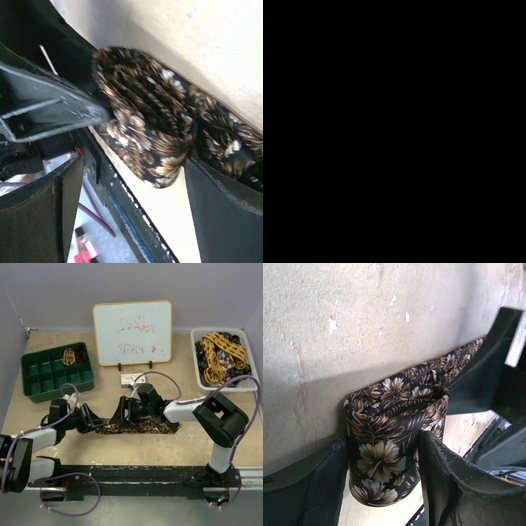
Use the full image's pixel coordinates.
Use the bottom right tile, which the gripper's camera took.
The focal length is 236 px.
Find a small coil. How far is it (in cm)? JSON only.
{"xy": [384, 455], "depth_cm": 13.4}
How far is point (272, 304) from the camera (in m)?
0.097
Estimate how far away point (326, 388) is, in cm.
13.1
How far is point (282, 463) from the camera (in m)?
0.119
